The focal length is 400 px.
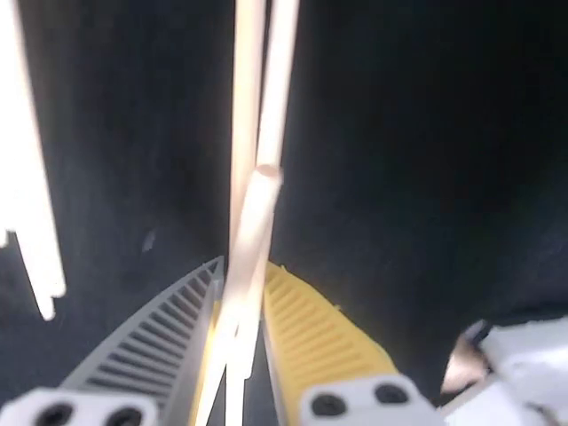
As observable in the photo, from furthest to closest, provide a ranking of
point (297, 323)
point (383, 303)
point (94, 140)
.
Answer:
1. point (383, 303)
2. point (94, 140)
3. point (297, 323)

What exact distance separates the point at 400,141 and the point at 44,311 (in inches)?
6.00

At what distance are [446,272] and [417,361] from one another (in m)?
0.049

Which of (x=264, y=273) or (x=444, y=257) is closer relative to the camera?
(x=264, y=273)

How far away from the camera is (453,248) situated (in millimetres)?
159

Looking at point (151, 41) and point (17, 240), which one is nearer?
point (151, 41)

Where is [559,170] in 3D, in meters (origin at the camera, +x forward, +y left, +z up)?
(0.145, -0.103, 0.013)

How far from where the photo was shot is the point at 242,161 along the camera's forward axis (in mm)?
113

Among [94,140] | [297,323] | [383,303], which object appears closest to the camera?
[297,323]

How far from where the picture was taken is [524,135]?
139 mm

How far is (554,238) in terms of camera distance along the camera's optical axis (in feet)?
0.521

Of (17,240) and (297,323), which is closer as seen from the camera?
(297,323)

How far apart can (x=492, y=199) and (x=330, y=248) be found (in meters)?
0.062

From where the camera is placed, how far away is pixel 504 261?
0.163 meters

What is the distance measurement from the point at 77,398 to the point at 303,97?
0.332ft

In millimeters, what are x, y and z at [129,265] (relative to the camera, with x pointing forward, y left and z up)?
(155, 56, -22)

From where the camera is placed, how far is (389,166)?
0.142m

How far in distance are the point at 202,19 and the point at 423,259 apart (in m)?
0.118

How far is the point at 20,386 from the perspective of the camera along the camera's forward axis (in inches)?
7.18

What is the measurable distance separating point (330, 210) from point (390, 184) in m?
0.023

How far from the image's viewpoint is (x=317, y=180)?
0.144 metres

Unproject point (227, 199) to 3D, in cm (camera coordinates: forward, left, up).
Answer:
(14.6, 1.7, 0.3)

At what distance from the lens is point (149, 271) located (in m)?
0.157
